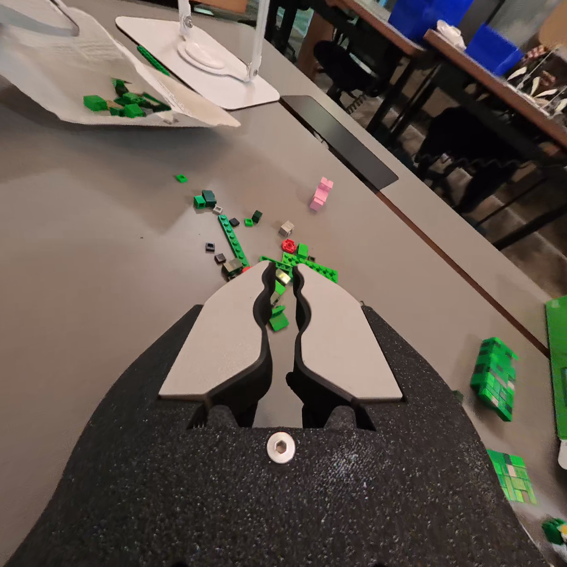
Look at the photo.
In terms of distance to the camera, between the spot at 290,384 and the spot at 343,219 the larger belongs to the spot at 343,219.
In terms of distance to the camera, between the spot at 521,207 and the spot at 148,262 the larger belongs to the spot at 521,207.
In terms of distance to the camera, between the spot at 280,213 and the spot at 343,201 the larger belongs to the spot at 343,201.
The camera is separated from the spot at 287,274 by 235 millimeters.
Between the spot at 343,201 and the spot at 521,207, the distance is 4031 millimeters.
